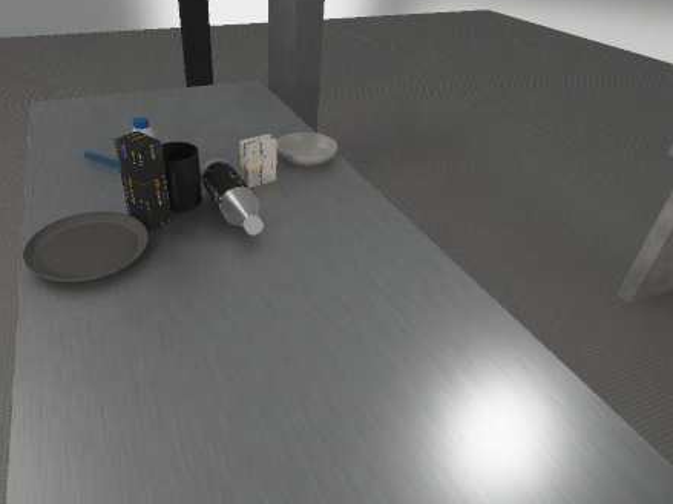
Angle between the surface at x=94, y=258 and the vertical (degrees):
90
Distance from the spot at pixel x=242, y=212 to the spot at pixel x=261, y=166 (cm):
17.7
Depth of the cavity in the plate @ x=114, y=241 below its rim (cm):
1.2
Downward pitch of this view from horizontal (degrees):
36
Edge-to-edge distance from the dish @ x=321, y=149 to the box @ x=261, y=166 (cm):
6.0
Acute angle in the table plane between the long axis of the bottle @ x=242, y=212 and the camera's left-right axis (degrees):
61
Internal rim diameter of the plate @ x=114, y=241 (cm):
18.0
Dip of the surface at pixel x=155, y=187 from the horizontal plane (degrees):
90
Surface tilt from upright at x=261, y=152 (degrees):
1
